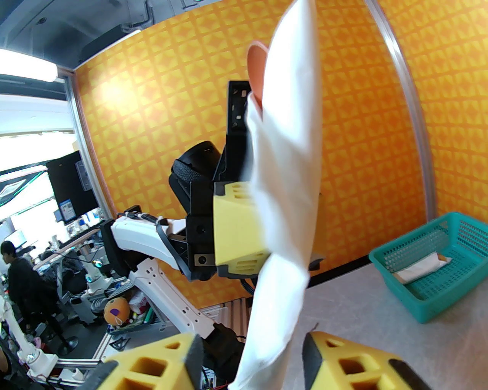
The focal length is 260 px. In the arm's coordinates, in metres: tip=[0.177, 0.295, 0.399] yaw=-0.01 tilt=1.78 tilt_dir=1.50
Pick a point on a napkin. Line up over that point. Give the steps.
Napkin: at (290, 183)
Where the gripper would land: (267, 368)
Gap right in the image ≈ 0.029 m
Gap up in the image ≈ 0.005 m
Image right, in the arm's axes = (cos(yaw), sin(yaw)) = (cos(-0.01), sin(-0.01)) = (1.000, -0.010)
Image up, in the arm's axes = (-sin(yaw), cos(yaw)) = (0.010, 1.000)
Move = gap right × image right + gap up × image up = 0.029 × (1.000, -0.010) + 0.005 × (0.010, 1.000) = (0.029, 0.005) m
New position = tip + move = (0.177, 0.295) + (0.029, 0.005) = (0.206, 0.300) m
Length of the move = √(0.029² + 0.005²) = 0.029 m
Lined up before moving (within 0.02 m)? 0.029 ≥ 0.02, so no
